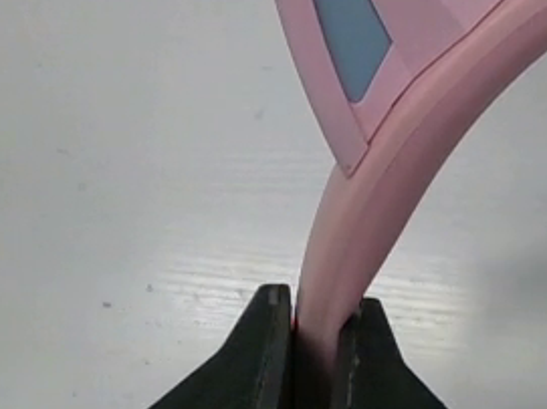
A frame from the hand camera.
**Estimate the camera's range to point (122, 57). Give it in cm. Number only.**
46.4

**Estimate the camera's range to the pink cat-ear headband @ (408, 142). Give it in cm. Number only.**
11.0

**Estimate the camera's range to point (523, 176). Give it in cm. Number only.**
38.6

